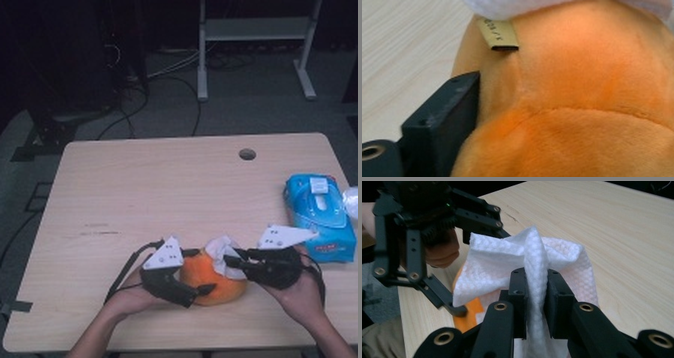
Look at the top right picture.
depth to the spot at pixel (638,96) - 6.7 centimeters
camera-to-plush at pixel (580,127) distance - 6.5 centimeters
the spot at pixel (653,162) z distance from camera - 6.4 centimeters
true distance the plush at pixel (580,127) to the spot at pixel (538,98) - 1.3 centimeters
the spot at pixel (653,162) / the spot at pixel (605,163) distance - 1.3 centimeters
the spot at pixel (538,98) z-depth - 6.8 centimeters
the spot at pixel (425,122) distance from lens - 6.6 centimeters
